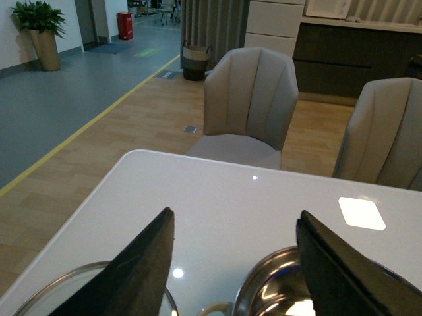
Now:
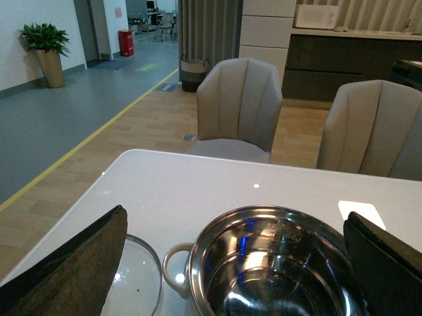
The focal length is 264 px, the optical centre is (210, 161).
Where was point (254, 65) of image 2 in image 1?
[268, 56]
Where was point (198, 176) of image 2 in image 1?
[214, 185]
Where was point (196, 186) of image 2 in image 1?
[212, 198]
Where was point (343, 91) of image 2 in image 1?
[370, 89]
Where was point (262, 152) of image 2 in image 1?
[273, 150]
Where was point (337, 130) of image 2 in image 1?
[361, 132]
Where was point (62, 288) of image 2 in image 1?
on the gripper
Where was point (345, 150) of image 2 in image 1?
[367, 154]
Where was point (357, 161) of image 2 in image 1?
[377, 166]
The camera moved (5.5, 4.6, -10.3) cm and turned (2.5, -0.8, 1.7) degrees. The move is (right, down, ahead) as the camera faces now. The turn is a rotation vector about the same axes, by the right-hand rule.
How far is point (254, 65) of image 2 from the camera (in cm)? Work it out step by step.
Same point in image 1: (268, 56)
Lens distortion: small
Corrected for the turn = (268, 56) rotated by (-2.5, 0.8, -1.7) degrees = (268, 67)
Parallax in x = 268 - 254 = 14 px
Pixels from centre = 268 - 210 = 58 px
Depth = (focal length * move right - pixels from centre * move ahead) / parallax = (264 * 5.5 - 58 * (-10.3)) / 14 = (1452 - (-597.4)) / 14 = 2049.4 / 14 = 146.4 cm
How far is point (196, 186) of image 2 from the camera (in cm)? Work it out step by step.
Same point in image 1: (212, 198)
Lens distortion: small
Corrected for the turn = (212, 198) rotated by (-2.5, 0.8, -1.7) degrees = (217, 210)
Parallax in y = 210 - 186 = 24 px
Pixels from centre = 210 - 161 = 49 px
Depth = (focal length * move down - pixels from centre * move ahead) / parallax = (264 * 4.6 - 49 * (-10.3)) / 24 = (1214.4 - (-504.7)) / 24 = 1719.1 / 24 = 71.6 cm
